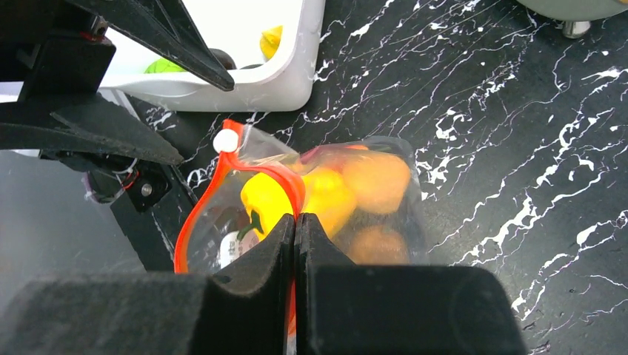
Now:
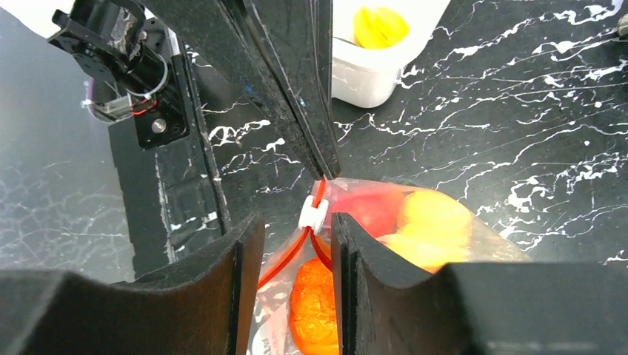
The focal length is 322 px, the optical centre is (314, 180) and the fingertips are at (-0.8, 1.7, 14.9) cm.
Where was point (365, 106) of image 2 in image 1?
[295, 109]
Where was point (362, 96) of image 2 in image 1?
[286, 102]
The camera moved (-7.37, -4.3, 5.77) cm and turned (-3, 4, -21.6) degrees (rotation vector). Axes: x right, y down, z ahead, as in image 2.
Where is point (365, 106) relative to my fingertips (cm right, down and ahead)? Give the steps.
Same point in image 1: (295, 109)
Lens distortion: small
With the camera's turn undone = (295, 109) rotated by (3, -4, 21.6) degrees = (304, 85)
Parallax in x = 304 - 365 = -61 px
Pixels from centre = 304 - 314 = -10 px
Depth = (focal length * move right - pixels from centre * move ahead) / parallax = (322 * (-7.37) - (-10) * 5.77) / (-61) = (-2373.14 - (-57.7)) / (-61) = -2315.44 / (-61) = 38.0 cm
Right of the camera = (x - centre x) * depth / focal length = (365 - 314) * 38.0 / 322 = 6.0 cm
Down from the camera = (y - centre y) * depth / focal length = (106 - 180) * 38.0 / 322 = -8.7 cm
Offset = (right, down, depth) - fingertips = (6.0, -8.7, 38.0) - (-0.8, 1.7, 14.9) = (6.8, -10.4, 23.1) cm
Is that point where the fingertips would close? no
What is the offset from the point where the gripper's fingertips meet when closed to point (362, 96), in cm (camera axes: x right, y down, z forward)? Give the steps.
Same point in image 1: (286, 102)
Lens distortion: small
With the camera's turn undone = (286, 102) rotated by (3, -4, 21.6) degrees = (298, 75)
Parallax in x = 298 - 362 = -64 px
Pixels from centre = 298 - 314 = -16 px
Depth = (focal length * move right - pixels from centre * move ahead) / parallax = (322 * (-7.37) - (-16) * 5.77) / (-64) = (-2373.14 - (-92.32)) / (-64) = -2280.82 / (-64) = 35.6 cm
Right of the camera = (x - centre x) * depth / focal length = (362 - 314) * 35.6 / 322 = 5.3 cm
Down from the camera = (y - centre y) * depth / focal length = (96 - 180) * 35.6 / 322 = -9.3 cm
Offset = (right, down, depth) - fingertips = (5.3, -9.3, 35.6) - (-0.8, 1.7, 14.9) = (6.1, -11.0, 20.7) cm
Is that point where the fingertips would close? no
